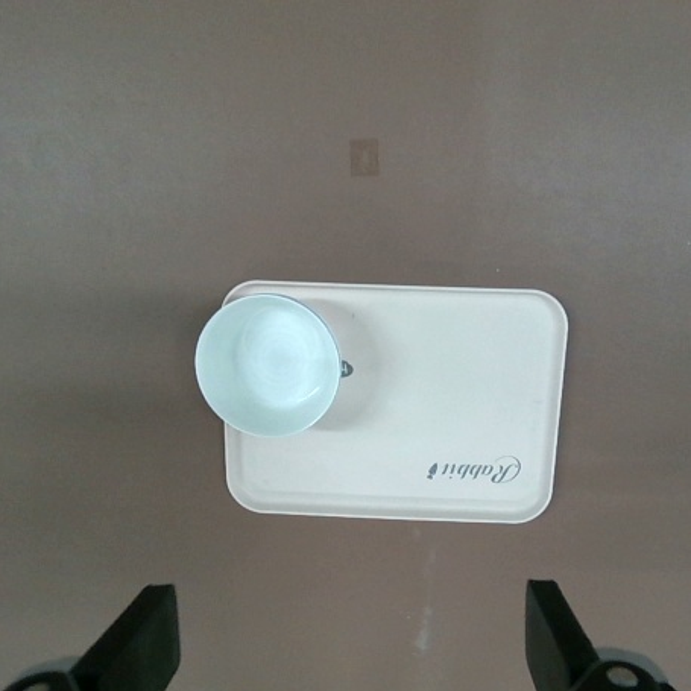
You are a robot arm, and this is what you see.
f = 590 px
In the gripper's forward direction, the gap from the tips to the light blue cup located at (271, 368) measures 0.363 m.
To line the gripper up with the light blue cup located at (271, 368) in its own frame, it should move 0.098 m to the left and 0.033 m up.
